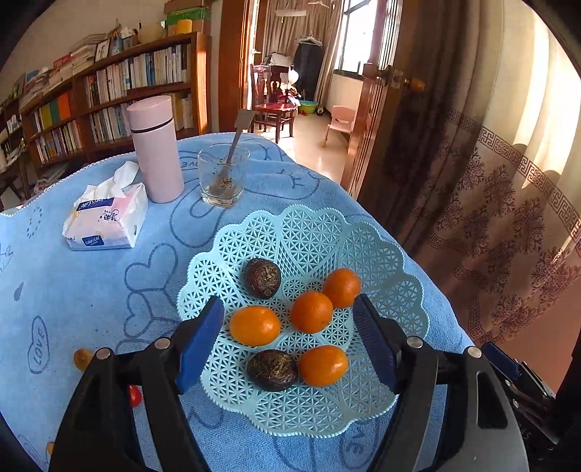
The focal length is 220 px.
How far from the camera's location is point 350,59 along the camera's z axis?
2764 mm

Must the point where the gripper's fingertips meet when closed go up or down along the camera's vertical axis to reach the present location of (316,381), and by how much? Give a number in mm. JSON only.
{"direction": "down", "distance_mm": 79}

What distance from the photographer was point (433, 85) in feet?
1.911

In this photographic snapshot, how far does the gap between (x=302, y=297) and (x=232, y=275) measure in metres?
0.076

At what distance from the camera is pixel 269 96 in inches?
98.59

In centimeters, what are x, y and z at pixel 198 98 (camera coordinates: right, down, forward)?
(-42.2, -66.3, 84.0)

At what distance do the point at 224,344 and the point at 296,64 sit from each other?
4780 millimetres

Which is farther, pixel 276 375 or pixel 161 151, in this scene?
pixel 161 151

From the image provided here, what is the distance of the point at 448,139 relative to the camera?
0.552 m

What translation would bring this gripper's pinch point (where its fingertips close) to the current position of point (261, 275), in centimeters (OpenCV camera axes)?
(-2.5, 0.0, 8.1)

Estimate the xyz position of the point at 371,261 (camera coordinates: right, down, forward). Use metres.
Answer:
(0.089, 0.023, 0.226)

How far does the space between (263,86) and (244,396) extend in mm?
2986

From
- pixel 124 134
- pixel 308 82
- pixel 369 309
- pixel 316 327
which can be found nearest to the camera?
pixel 369 309

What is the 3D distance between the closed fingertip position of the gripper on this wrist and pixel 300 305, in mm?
59

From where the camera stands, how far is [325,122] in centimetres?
339.5

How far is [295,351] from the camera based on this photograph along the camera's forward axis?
190 mm

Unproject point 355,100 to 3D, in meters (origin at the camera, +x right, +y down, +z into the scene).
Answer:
(0.986, -2.035, 2.711)

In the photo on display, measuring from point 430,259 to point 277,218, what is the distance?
0.715 metres

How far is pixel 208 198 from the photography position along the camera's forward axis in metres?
0.314

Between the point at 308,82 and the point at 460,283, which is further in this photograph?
the point at 308,82

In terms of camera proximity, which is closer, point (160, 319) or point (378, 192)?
point (160, 319)

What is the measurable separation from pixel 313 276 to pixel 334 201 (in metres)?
0.130

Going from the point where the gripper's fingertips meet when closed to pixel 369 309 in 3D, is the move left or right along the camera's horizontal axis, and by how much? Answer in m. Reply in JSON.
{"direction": "right", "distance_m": 0.038}

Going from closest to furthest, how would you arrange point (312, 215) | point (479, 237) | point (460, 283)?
point (312, 215), point (479, 237), point (460, 283)

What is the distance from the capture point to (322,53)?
10.395ft

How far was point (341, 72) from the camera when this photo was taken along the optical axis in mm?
3065
